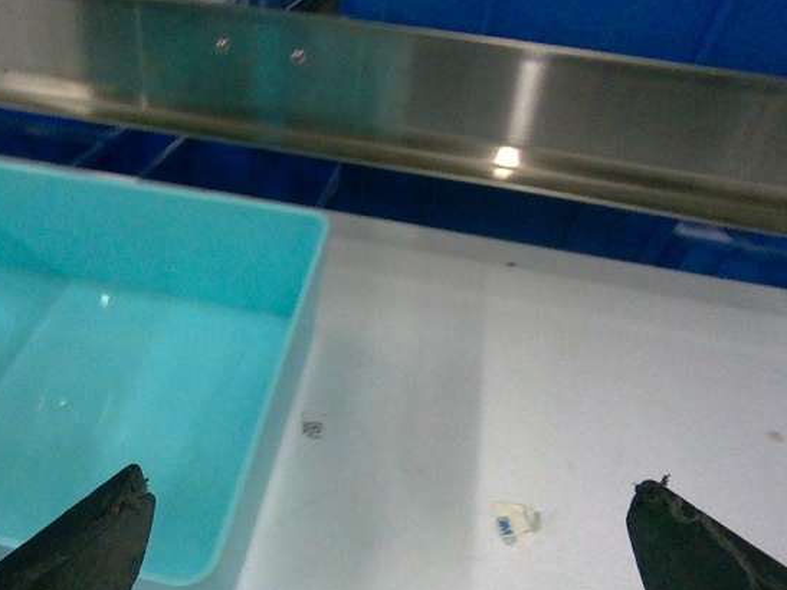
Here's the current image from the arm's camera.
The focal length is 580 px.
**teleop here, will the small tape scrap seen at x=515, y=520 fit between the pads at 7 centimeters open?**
yes

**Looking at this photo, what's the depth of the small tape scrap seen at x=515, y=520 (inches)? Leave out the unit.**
13.8

